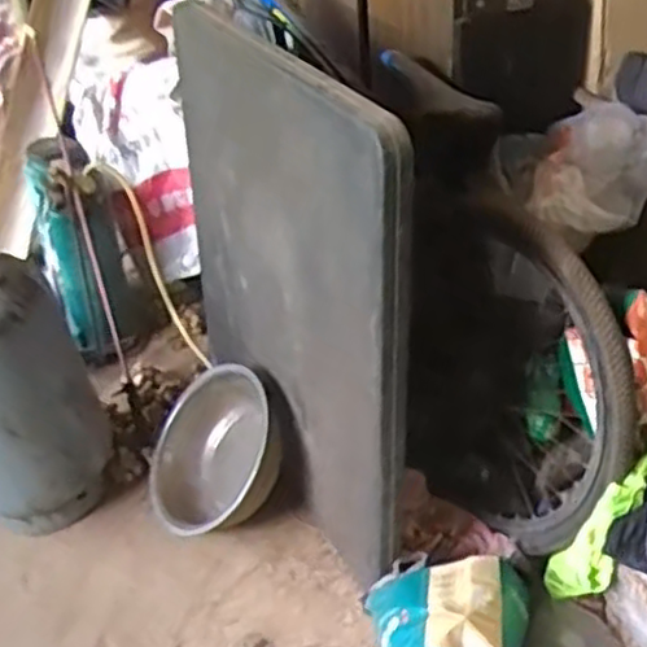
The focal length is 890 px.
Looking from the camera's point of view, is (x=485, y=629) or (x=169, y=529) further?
(x=169, y=529)

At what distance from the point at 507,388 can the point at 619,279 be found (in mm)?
275

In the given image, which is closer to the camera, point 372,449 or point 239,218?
point 372,449

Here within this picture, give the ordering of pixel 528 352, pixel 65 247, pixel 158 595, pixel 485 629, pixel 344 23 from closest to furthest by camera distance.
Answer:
pixel 485 629 → pixel 528 352 → pixel 158 595 → pixel 344 23 → pixel 65 247

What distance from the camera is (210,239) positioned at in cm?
196.7

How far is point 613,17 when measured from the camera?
158.3 centimetres

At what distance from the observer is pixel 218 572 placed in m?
1.685

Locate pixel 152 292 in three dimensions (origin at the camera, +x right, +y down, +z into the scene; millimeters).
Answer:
(-467, -84, 2478)

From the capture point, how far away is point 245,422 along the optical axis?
186.9cm

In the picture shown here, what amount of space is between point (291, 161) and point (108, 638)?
89.4 cm

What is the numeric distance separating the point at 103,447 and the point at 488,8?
1138 millimetres

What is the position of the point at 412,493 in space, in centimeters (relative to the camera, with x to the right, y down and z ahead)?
(17.0, 32.2, 166.7)

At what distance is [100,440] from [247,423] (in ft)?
1.001

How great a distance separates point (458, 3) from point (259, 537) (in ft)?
3.434

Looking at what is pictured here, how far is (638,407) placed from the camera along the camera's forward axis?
1310 mm

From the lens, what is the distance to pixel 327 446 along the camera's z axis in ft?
5.150

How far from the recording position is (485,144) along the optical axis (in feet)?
5.181

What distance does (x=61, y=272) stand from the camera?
2.343 metres

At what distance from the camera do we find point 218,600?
5.385 ft

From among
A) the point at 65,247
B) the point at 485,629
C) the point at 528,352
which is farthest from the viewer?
the point at 65,247

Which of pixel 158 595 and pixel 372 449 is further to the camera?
pixel 158 595

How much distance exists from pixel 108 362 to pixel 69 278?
250mm

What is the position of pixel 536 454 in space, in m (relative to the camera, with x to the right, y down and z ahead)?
(0.372, 0.229, 1.527)
